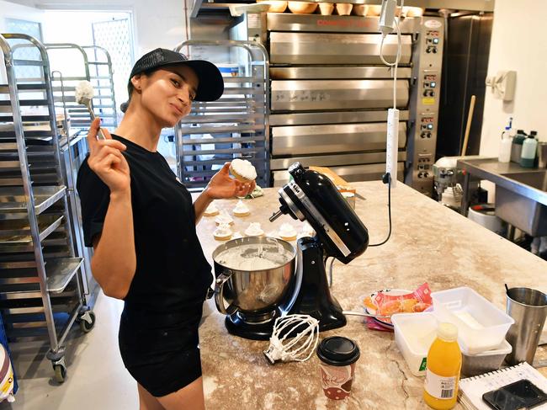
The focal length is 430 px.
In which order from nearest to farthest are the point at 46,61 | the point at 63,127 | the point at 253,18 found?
the point at 46,61 < the point at 63,127 < the point at 253,18

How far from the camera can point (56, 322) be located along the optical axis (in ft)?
9.48

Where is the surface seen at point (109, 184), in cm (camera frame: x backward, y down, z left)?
(-88, -4, 34)

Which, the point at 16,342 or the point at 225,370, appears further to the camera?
the point at 16,342

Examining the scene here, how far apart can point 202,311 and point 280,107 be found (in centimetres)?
279

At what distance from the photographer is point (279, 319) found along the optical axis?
45.9 inches

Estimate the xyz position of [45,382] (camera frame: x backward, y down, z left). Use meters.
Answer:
(-2.32, 0.97, 1.24)

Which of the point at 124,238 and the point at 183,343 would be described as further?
the point at 183,343

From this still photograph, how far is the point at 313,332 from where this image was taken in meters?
1.14

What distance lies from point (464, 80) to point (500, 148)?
3.10 ft

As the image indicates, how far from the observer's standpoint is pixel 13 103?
6.32ft

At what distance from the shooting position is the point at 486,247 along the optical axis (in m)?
1.77

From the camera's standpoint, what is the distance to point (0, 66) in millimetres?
3879

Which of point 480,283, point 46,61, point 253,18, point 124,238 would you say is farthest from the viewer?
point 253,18

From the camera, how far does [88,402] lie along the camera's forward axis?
7.09 feet

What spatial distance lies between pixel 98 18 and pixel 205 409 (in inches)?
230

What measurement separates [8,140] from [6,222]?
0.48m

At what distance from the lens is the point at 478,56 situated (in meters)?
3.90

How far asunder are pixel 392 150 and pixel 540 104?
207 centimetres

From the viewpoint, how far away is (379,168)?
416 cm

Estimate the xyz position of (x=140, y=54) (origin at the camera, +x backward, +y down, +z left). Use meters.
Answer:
(-5.23, -1.85, 1.63)

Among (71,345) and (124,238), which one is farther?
(71,345)

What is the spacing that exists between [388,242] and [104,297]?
228 cm
